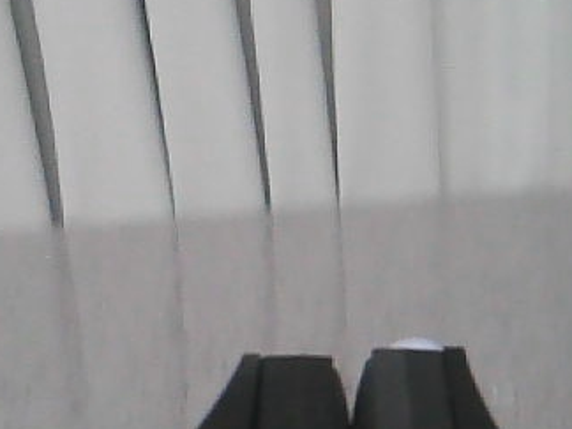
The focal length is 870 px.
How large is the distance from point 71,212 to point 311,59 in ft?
0.796

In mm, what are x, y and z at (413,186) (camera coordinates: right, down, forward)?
(112, -25, 760)

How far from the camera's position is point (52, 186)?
765 millimetres

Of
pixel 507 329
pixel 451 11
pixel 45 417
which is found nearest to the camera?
pixel 45 417

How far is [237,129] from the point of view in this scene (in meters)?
0.740

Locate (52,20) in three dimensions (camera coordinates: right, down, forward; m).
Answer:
(-0.188, -0.157, 0.717)

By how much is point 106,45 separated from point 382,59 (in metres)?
0.226

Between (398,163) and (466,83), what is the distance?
0.303 feet

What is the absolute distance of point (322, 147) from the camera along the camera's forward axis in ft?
2.447

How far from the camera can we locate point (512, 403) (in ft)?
1.363

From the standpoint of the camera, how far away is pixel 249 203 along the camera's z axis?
29.88 inches

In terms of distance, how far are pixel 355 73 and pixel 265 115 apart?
8.4cm

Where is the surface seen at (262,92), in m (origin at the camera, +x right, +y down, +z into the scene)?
(-0.020, -0.102, 0.731)

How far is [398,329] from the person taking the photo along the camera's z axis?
0.507 meters

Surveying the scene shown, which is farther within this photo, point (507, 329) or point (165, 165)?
point (165, 165)

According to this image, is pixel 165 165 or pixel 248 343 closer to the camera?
pixel 248 343

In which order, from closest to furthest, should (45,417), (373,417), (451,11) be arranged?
(373,417)
(45,417)
(451,11)

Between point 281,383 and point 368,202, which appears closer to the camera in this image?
point 281,383

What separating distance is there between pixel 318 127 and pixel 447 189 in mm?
130

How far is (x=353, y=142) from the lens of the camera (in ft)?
2.444

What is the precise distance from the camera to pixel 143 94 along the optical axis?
2.397ft

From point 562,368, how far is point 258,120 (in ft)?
1.250

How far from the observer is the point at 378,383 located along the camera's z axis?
0.335ft
